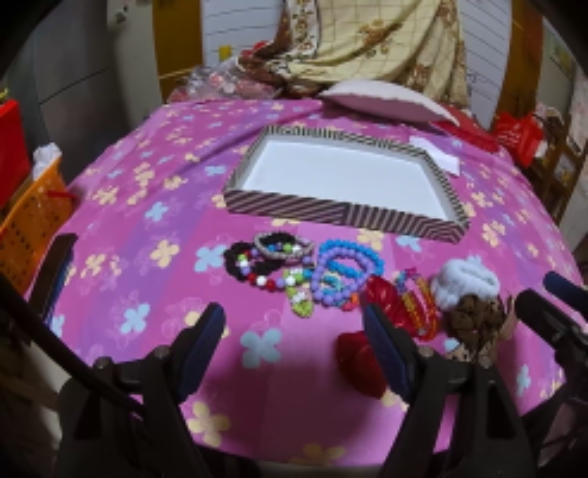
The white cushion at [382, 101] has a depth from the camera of 481 millimetres.
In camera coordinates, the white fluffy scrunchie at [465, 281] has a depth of 172 millimetres.
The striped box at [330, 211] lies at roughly 259 millimetres from the camera.
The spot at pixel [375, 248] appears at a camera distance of 256 millimetres.
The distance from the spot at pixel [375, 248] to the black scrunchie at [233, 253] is 162 millimetres.
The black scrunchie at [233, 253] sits 225 millimetres from the camera.
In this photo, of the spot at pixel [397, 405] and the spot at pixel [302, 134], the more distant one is the spot at pixel [302, 134].
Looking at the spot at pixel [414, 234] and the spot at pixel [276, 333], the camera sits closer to the spot at pixel [276, 333].
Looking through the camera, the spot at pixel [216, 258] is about 240 millimetres away.
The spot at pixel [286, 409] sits 146 millimetres from the camera.
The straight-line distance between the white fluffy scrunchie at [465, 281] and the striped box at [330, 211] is 168 millimetres.
